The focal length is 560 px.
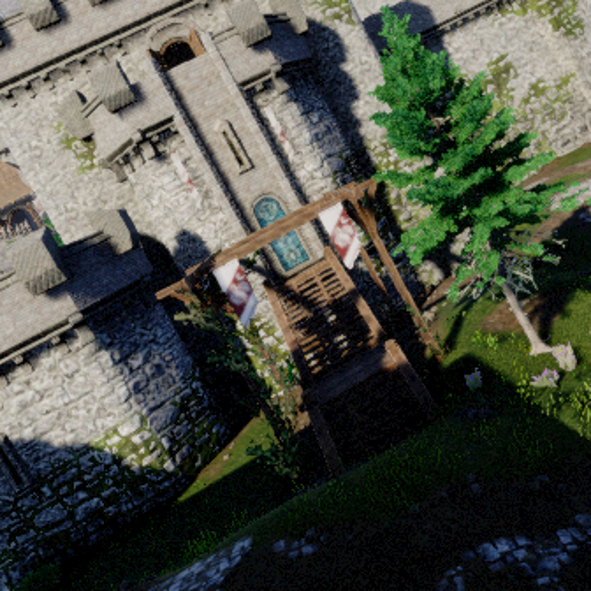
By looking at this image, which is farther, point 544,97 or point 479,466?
point 544,97

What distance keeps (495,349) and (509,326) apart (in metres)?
2.25

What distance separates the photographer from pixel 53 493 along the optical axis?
25340 millimetres

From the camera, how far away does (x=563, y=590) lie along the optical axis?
895 centimetres

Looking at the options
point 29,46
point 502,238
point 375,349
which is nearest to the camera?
point 502,238

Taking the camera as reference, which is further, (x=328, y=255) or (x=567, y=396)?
(x=328, y=255)

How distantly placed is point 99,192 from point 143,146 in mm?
5127

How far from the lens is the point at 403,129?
15.6m

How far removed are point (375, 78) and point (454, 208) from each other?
16.8 m

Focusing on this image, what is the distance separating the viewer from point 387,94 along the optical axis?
53.1 ft

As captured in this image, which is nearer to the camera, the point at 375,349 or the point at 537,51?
the point at 375,349

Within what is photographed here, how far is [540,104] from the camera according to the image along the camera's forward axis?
125ft

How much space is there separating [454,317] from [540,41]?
28162 mm

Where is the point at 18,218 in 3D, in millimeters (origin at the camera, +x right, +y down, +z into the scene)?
(-34920, -10589, 76873)

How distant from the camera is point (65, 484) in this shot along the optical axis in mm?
25304

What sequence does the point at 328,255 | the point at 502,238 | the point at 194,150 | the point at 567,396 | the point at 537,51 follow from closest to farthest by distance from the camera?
the point at 567,396
the point at 502,238
the point at 328,255
the point at 194,150
the point at 537,51

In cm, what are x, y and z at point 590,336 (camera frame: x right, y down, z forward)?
(882, 120, 1620)

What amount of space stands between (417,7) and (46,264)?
29.7 m

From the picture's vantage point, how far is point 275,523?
13.0 meters

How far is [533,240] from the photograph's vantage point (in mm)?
27575

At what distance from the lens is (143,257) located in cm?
2722

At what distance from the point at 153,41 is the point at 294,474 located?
75.4 ft

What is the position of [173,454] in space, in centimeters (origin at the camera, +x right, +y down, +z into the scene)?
(-482, 629, 2567)
